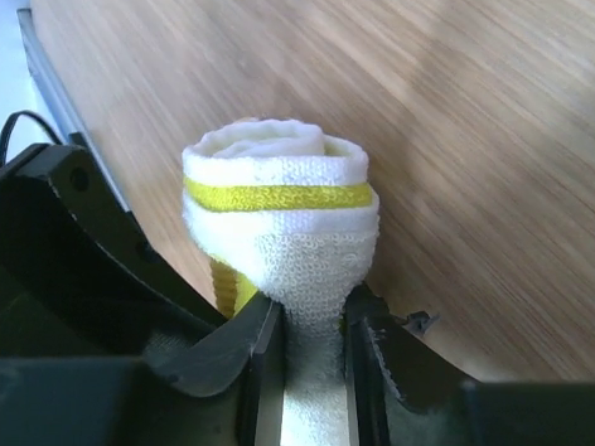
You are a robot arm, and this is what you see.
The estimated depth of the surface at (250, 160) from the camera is 0.12m.
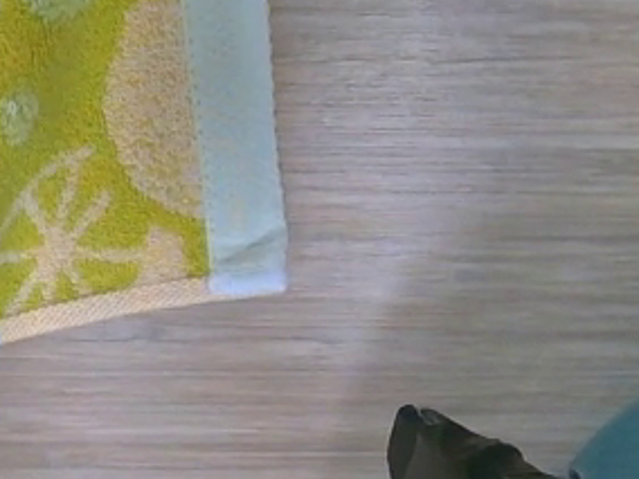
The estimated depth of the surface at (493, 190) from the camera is 0.23m.
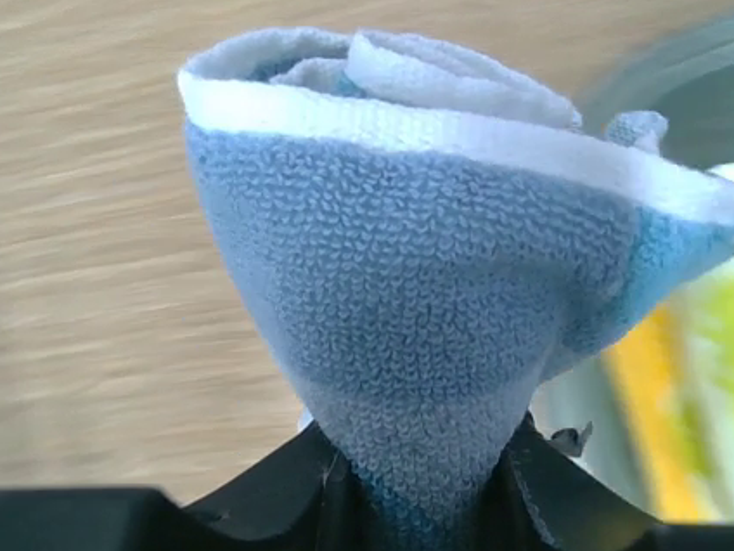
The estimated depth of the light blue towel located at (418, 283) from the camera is 0.08m.
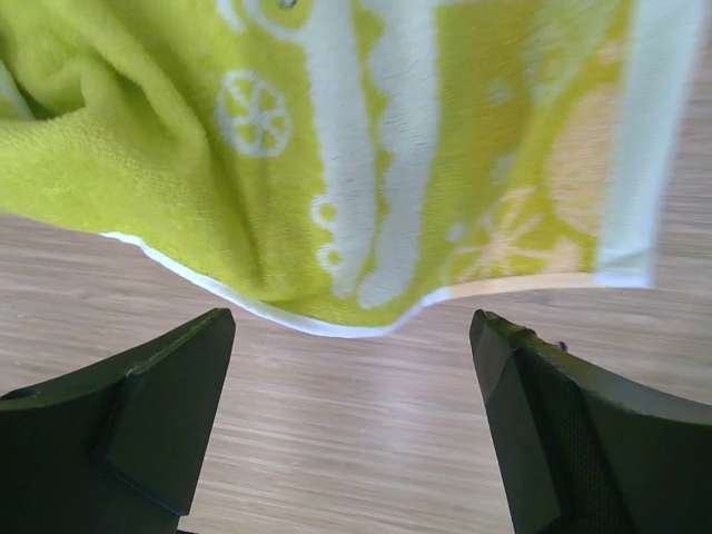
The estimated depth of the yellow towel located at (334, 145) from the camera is 0.17m.
